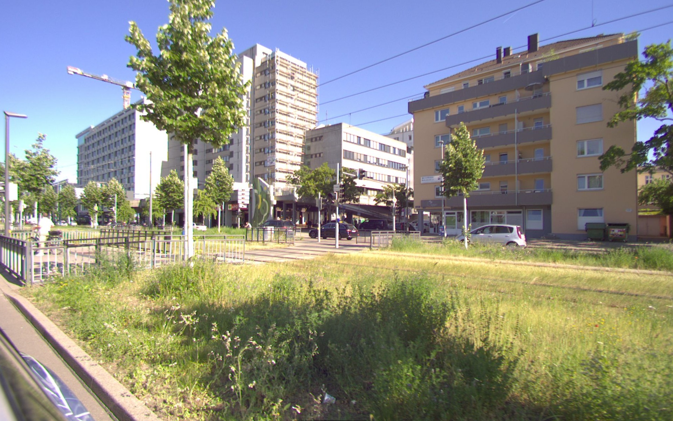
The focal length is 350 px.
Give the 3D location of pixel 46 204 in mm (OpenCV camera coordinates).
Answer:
(-53276, -888, 65527)

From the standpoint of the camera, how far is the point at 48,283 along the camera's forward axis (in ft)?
24.5

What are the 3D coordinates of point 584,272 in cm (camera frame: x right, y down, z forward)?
(634, 153, 875)

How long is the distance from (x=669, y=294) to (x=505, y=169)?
27973 mm

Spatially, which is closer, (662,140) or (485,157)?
(485,157)

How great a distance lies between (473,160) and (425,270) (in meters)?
8.58

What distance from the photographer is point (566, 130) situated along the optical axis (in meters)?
29.8

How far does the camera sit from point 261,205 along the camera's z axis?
180ft

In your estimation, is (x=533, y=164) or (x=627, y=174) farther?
(x=533, y=164)

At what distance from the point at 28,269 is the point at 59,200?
65.5 m

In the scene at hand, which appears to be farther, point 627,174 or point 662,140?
point 627,174

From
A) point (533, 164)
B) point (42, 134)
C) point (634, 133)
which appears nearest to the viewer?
point (42, 134)

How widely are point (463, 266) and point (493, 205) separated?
2718 centimetres

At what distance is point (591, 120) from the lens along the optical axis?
28693 mm

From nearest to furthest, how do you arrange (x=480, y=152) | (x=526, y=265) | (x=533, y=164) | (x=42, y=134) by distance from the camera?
(x=526, y=265) → (x=480, y=152) → (x=42, y=134) → (x=533, y=164)

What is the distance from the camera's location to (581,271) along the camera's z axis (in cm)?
977

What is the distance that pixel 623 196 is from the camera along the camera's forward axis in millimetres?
27209

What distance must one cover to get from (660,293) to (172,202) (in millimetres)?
36070

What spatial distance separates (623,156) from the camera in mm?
27258

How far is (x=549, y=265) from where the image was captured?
11.2 m

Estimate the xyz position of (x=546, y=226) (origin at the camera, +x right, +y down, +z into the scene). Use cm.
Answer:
(1958, 153, 3186)

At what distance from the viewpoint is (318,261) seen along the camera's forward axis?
40.2 feet

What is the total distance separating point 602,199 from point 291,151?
5679 centimetres
